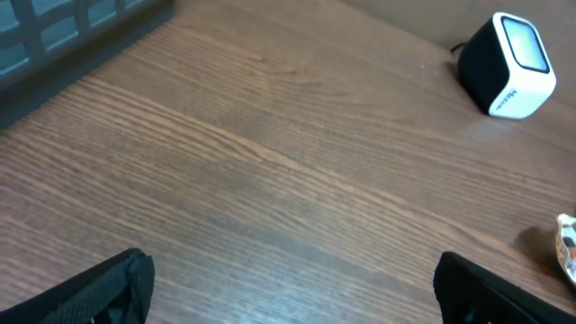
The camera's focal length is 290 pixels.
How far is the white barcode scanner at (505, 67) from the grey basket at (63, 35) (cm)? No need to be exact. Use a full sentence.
The distance separating the white barcode scanner at (505, 67) and the grey basket at (63, 35) is roughly 46 cm.

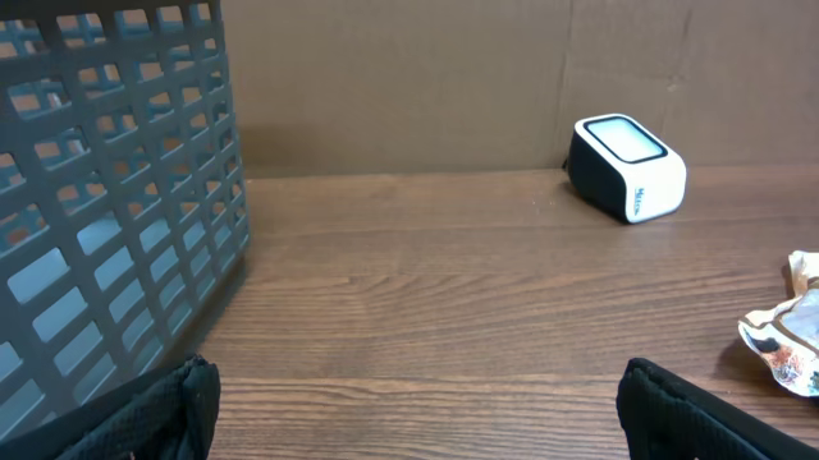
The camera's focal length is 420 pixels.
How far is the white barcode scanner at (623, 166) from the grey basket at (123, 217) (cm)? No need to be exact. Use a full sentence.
The distance separating the white barcode scanner at (623, 166) and the grey basket at (123, 217) is roughly 45 cm.

